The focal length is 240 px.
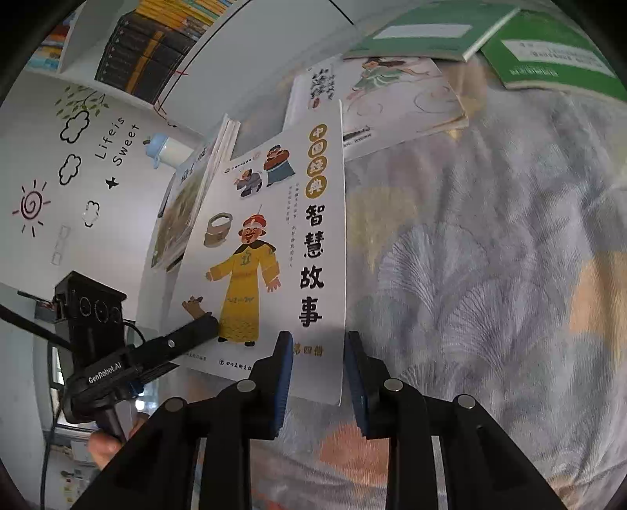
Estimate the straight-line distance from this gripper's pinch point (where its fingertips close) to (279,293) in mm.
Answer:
43

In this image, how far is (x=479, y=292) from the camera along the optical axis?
87mm

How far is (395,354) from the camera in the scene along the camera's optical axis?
105mm

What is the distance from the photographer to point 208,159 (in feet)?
0.845

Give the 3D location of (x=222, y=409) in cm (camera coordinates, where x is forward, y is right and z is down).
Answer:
(6.3, -2.9, 4.1)

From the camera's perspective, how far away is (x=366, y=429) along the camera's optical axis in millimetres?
65

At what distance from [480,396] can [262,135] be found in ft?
1.057

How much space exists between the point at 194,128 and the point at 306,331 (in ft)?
2.082

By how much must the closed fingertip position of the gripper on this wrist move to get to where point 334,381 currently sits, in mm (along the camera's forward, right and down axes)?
(-9, 9, 19)

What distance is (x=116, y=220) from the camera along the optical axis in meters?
1.110

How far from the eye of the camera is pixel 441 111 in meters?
0.113

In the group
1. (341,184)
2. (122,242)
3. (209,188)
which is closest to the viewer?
(341,184)

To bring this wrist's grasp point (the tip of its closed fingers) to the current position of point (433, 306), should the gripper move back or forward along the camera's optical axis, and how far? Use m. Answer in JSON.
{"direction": "back", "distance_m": 0.030}

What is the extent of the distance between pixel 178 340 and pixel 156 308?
11.85 inches

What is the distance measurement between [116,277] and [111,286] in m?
0.065

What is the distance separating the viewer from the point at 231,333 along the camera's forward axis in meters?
0.166

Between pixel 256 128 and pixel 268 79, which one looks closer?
pixel 256 128

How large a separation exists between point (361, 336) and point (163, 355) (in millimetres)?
137

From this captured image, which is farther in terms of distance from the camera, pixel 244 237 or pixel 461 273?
pixel 244 237

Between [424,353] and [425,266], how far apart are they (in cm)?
4.0

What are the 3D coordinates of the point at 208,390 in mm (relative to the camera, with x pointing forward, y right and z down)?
(201, -105, 111)

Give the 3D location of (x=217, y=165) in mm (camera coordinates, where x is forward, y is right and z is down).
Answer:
(265, -125, -141)

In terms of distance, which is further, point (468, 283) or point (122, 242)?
point (122, 242)

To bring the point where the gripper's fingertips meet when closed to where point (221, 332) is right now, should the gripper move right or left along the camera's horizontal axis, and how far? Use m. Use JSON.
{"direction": "left", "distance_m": 0.073}

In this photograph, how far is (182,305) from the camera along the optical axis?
0.201 metres

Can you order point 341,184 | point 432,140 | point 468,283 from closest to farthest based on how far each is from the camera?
point 468,283
point 432,140
point 341,184

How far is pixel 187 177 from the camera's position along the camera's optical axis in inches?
11.90
